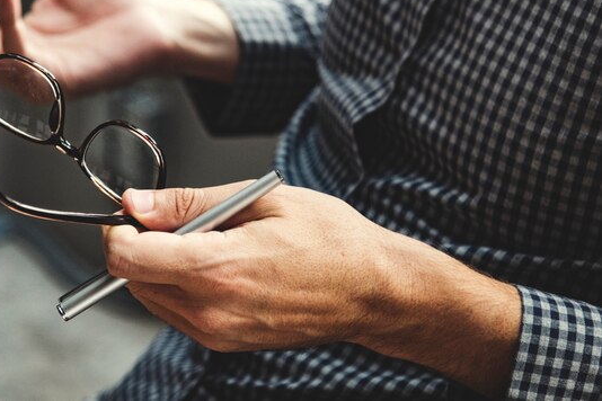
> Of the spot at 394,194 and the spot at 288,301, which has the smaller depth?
The spot at 288,301
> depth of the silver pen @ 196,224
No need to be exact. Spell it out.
Sixty-five centimetres
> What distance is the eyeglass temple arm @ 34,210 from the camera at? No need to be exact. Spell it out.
Sixty-five centimetres
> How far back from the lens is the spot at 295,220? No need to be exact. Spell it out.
Sixty-seven centimetres
